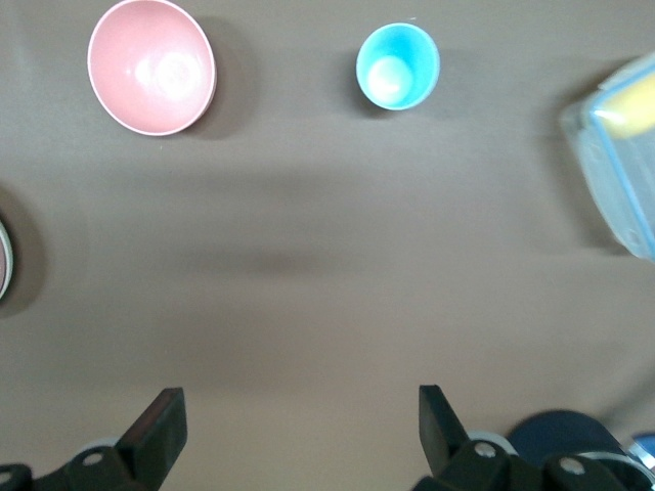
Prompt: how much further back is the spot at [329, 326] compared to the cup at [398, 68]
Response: ~8.9 centimeters

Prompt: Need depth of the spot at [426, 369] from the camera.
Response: ~53.7 centimeters

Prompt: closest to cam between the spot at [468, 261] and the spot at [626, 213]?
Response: the spot at [626, 213]

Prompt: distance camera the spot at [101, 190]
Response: ~50.1 centimeters

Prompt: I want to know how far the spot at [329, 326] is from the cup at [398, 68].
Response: ~32.8 centimeters

